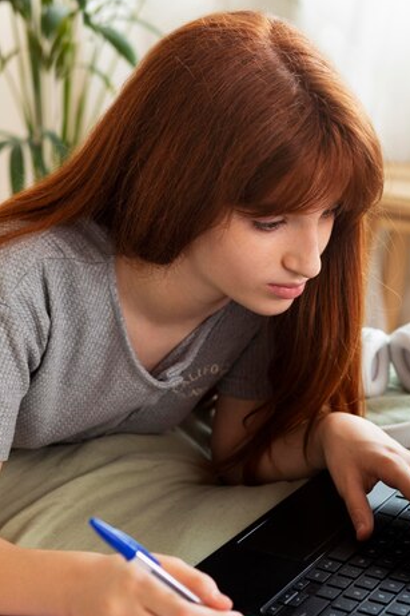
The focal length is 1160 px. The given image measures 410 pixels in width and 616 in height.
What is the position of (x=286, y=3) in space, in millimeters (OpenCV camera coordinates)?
(178, -665, 2555)

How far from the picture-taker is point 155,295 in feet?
3.50

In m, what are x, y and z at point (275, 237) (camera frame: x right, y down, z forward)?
(0.06, -0.06, 0.93)

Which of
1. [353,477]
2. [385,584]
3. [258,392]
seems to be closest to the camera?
[385,584]

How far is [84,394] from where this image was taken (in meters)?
1.08

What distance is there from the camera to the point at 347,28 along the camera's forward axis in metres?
2.47

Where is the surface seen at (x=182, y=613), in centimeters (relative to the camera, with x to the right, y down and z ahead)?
(-1, 17, 65)

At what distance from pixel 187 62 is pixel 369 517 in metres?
0.40

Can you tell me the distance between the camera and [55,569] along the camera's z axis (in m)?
0.76

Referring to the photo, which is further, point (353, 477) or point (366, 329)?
point (366, 329)

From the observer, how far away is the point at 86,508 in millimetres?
1014

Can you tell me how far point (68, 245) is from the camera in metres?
1.02

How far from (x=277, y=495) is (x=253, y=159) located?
13.5 inches

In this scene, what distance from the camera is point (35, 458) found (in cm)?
111

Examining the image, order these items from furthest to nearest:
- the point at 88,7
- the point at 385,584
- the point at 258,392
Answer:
the point at 88,7
the point at 258,392
the point at 385,584

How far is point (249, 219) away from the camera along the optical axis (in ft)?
3.04

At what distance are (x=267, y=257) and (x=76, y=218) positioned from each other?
0.65 feet

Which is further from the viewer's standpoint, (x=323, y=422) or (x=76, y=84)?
(x=76, y=84)

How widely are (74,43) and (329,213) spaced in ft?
5.60

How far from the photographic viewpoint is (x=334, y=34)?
2.48 metres

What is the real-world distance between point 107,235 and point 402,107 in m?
1.57

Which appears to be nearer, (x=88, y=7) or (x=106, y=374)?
(x=106, y=374)

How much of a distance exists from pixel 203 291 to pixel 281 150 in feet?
0.70
